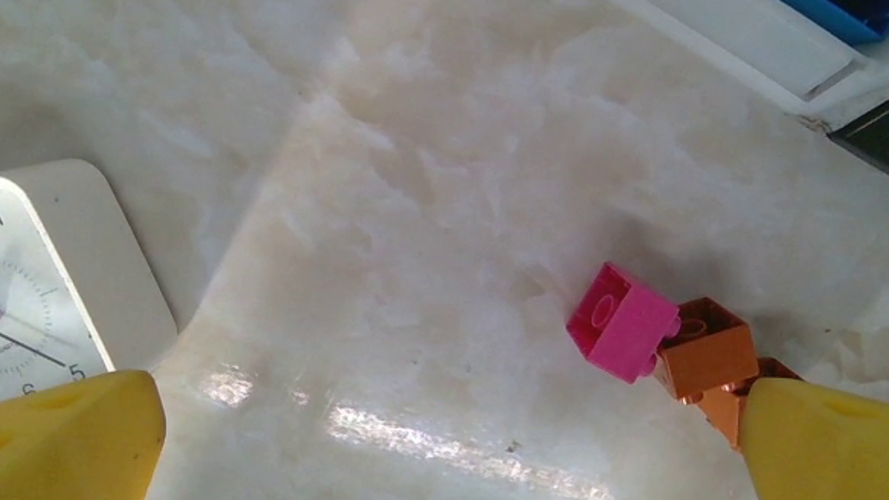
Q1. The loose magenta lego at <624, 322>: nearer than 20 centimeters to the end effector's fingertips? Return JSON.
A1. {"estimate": true}

